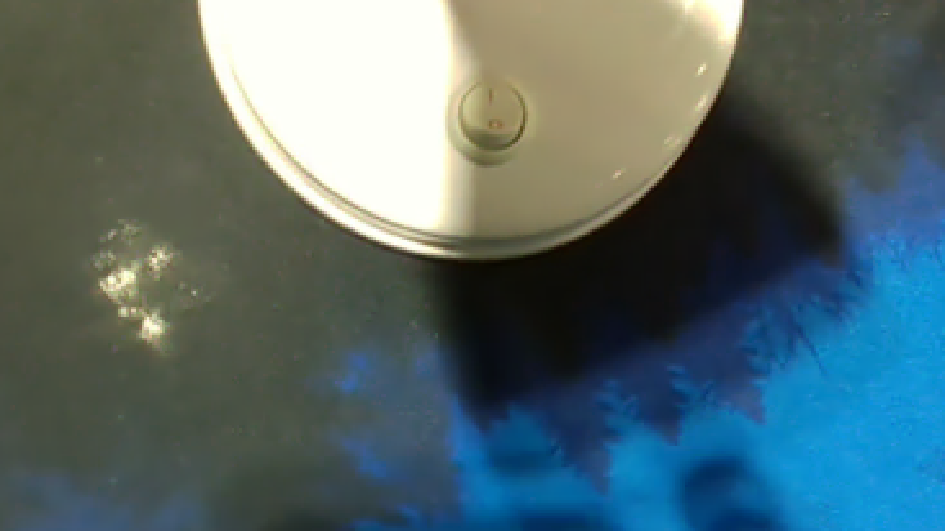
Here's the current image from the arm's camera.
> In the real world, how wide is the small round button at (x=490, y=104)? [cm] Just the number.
1.7
